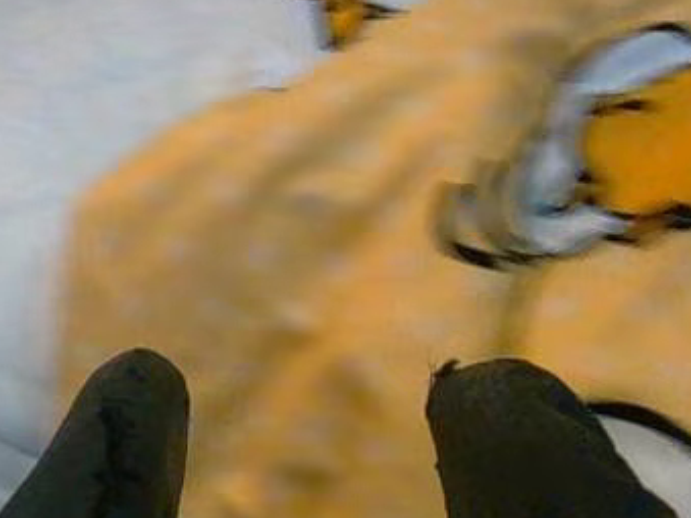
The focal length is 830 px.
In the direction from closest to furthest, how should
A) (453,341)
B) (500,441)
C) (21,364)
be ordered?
(500,441) → (453,341) → (21,364)

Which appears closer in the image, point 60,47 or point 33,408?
point 33,408

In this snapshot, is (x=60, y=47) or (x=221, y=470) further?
(x=60, y=47)

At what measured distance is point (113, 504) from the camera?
6.7 centimetres

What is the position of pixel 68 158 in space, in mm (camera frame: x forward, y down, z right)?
(413, -52, -143)

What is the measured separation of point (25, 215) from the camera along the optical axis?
0.385 meters

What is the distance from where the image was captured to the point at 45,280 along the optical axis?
359mm

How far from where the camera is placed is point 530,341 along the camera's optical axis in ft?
0.960

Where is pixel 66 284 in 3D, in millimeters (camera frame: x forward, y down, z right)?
(310, 10, -109)

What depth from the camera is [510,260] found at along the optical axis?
0.987 feet

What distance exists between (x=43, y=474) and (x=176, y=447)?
18 mm

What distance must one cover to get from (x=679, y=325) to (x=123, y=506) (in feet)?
0.861

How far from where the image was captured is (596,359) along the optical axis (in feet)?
0.942

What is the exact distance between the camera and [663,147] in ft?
1.167

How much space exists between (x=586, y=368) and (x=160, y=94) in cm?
27.6

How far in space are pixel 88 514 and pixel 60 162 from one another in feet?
1.232

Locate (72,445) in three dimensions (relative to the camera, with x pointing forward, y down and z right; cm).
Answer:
(7.4, 1.8, -2.6)

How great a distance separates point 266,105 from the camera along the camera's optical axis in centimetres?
32.2

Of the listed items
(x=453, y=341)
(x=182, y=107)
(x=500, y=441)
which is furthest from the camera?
(x=182, y=107)

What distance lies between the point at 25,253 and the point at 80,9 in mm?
233

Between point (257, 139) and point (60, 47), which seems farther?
point (60, 47)

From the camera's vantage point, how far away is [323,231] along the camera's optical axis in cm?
30.2
